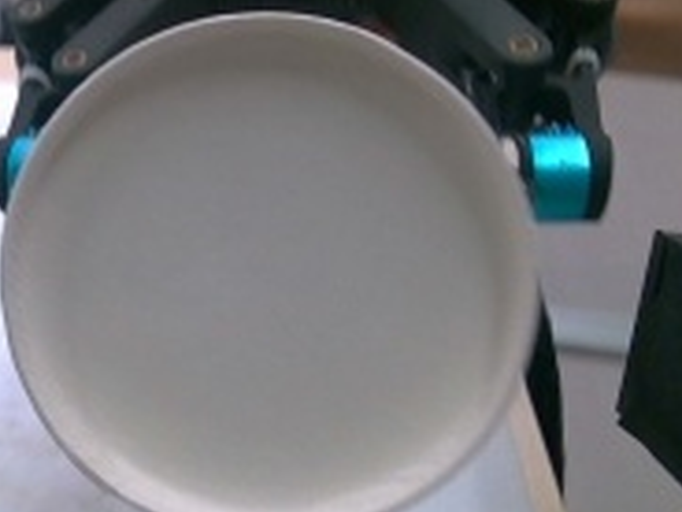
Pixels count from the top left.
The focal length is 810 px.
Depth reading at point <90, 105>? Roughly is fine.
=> That's 4 inches.
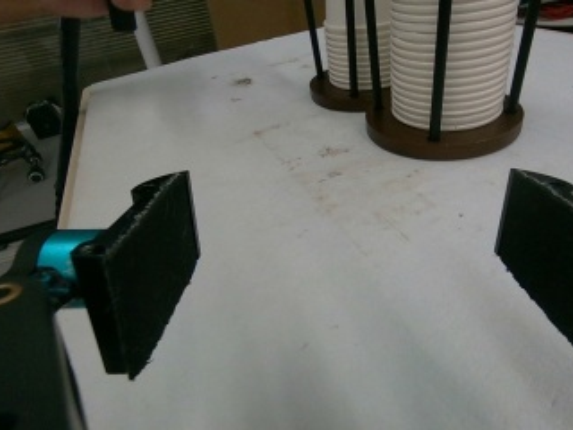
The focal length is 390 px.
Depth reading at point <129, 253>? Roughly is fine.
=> That's 3 inches.
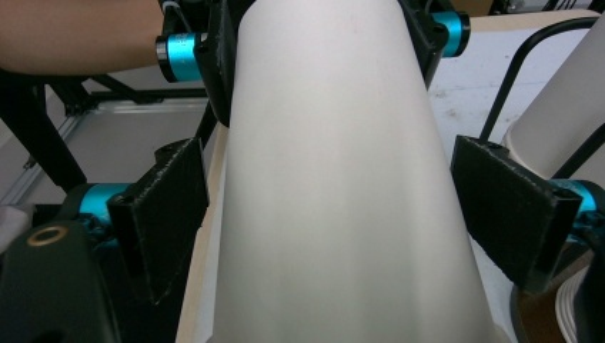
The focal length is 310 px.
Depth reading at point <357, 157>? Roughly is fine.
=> That's 3 inches.
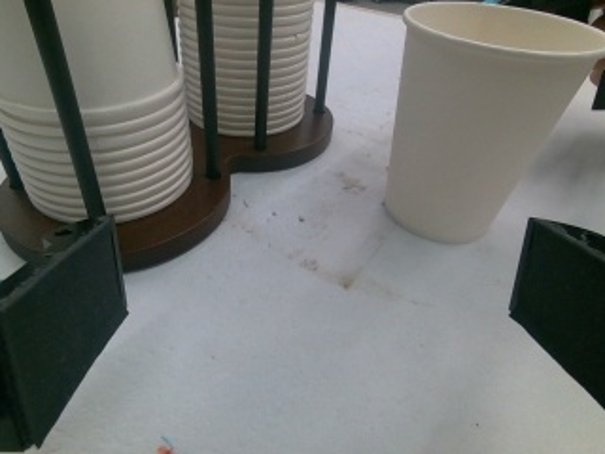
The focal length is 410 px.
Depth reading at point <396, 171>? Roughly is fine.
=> That's 8 inches.
